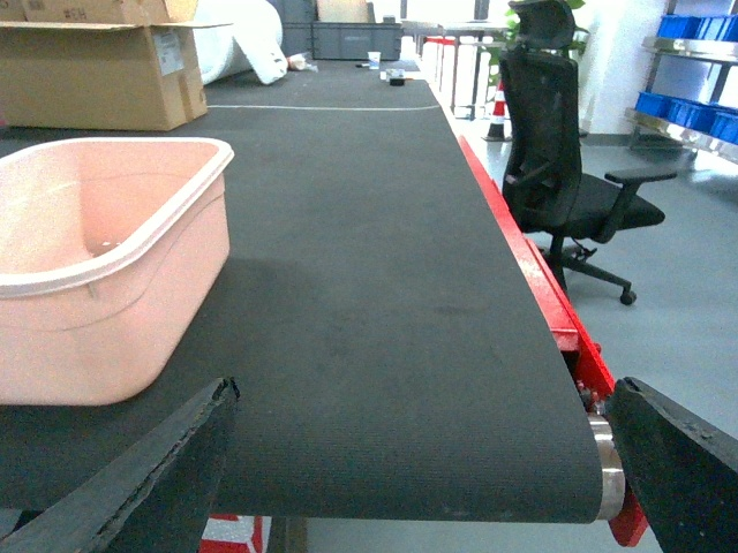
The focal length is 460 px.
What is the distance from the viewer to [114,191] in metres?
0.567

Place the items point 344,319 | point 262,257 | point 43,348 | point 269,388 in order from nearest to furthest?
point 43,348, point 269,388, point 344,319, point 262,257

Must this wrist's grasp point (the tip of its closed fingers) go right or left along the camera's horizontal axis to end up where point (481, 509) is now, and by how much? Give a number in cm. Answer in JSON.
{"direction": "right", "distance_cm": 7.2}

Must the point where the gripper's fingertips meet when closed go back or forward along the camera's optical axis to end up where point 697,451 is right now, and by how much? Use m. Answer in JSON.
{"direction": "back", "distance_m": 0.027}

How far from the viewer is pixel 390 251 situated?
63.7 centimetres

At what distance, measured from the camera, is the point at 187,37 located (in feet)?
4.158

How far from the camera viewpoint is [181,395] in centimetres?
39.9

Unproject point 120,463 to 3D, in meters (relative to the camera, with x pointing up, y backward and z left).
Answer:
(-0.029, -0.075, 0.042)

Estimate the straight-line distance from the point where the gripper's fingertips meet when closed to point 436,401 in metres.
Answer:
0.308

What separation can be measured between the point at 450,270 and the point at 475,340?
14.6cm

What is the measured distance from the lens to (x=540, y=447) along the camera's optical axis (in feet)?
1.189

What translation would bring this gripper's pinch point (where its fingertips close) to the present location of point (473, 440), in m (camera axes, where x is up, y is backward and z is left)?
(-0.100, -0.267, -0.069)

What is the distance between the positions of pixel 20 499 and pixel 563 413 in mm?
428

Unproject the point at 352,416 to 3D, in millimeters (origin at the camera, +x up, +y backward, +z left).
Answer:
(-108, -385, 19)

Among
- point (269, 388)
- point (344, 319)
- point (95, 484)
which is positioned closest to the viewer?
point (95, 484)

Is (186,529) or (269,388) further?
(269,388)

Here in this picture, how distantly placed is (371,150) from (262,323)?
68.5 cm

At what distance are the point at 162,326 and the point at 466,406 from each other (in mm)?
268

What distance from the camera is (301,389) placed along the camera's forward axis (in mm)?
408

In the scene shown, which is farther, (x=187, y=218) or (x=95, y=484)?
(x=187, y=218)

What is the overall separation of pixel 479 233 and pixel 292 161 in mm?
488

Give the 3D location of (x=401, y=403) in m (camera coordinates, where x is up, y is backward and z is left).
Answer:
(-0.100, -0.395, -0.022)

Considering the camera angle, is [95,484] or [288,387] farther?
[288,387]

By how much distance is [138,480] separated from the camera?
0.232 feet

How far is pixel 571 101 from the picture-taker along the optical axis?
55.33 inches

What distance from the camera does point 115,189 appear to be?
0.566 metres

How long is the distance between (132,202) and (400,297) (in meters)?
0.354
